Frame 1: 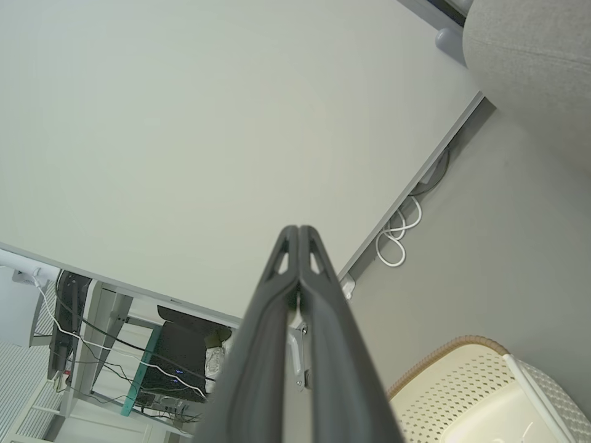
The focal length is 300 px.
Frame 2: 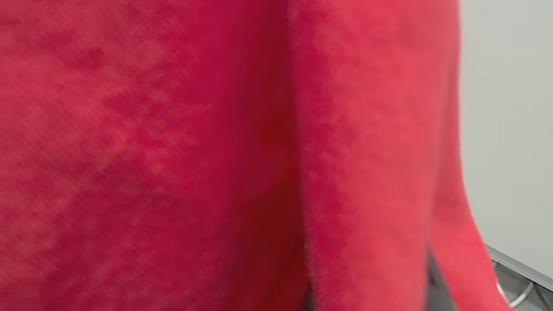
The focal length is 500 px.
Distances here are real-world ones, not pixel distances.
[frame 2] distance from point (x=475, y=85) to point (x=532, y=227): 8.4 in
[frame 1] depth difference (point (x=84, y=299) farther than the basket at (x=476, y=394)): 24.0 in
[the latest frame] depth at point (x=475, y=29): 22.6 in
